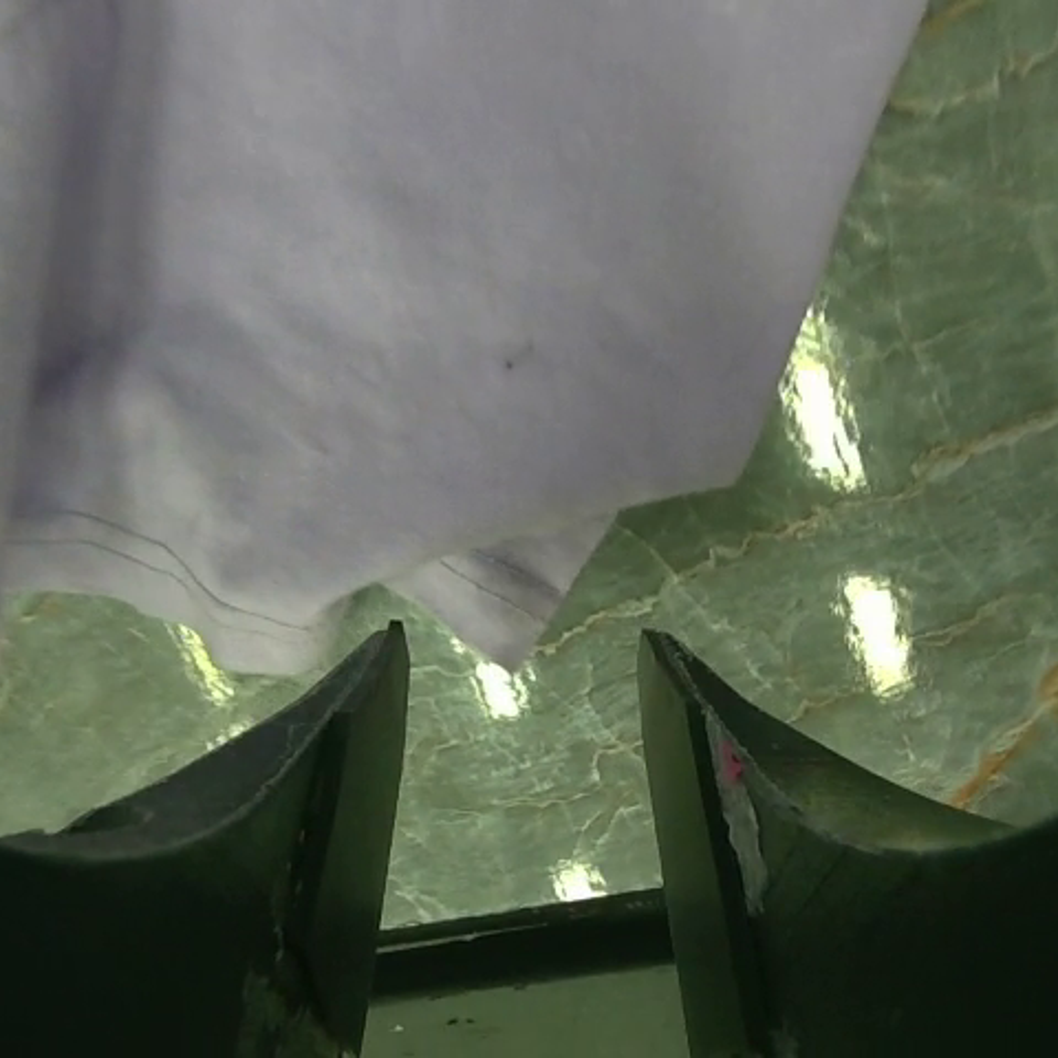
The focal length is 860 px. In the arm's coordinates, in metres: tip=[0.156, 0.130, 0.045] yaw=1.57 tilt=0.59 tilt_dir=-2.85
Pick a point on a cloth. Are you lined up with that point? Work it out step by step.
Cloth: pixel (265, 309)
Where the gripper would land: (555, 579)
Offset right in the image ≈ -0.058 m
Offset up in the image ≈ 0.055 m
Image right, in the arm's axes = (cos(yaw), sin(yaw)) = (cos(1.57), sin(1.57)) = (0.001, 1.000)
Image up, in the arm's axes = (-sin(yaw), cos(yaw)) = (-1.000, 0.001)
Move = offset right × image right + offset up × image up = -0.058 × (0.001, 1.000) + 0.055 × (-1.000, 0.001) = (-0.055, -0.058) m
Goal = tip + move = (0.156, 0.130) + (-0.055, -0.058) = (0.101, 0.072) m
Distance to move = √((-0.055)² + (-0.058)²) = 0.080 m
Lined up (within 0.02 m)? 0.080 ≥ 0.02, so no
